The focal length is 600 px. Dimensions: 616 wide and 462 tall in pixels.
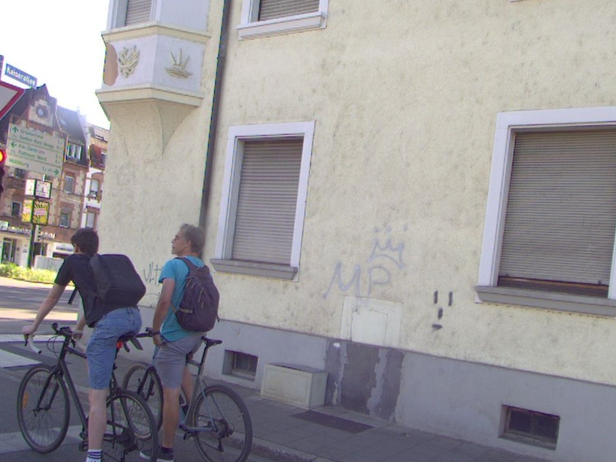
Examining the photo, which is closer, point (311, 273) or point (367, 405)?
point (367, 405)

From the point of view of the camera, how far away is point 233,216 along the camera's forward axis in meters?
9.05

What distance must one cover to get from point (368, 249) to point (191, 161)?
3.42m

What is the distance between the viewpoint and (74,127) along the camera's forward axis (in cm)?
7064

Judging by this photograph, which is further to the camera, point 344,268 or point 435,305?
point 344,268

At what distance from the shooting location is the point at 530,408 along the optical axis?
6152 millimetres

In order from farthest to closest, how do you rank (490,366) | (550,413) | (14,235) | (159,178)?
(14,235)
(159,178)
(490,366)
(550,413)

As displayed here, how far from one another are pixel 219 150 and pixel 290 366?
11.2 ft

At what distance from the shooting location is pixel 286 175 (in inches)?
343

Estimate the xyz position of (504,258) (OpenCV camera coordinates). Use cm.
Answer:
(225, 30, 678)

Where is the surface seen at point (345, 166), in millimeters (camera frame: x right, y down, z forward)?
(499, -798, 7948)

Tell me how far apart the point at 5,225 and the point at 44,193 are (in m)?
28.0

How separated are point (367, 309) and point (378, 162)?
1782mm

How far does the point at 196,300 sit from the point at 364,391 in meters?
3.12

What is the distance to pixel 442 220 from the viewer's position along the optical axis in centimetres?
709

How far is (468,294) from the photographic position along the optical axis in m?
6.82

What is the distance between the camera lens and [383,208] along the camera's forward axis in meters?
7.56

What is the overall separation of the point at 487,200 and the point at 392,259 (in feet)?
4.33

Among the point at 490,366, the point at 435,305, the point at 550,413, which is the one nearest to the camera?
the point at 550,413

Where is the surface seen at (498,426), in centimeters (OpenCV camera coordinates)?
(208, 204, 629)

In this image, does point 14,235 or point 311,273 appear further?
point 14,235

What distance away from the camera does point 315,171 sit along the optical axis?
26.9ft

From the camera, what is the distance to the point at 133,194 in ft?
33.5
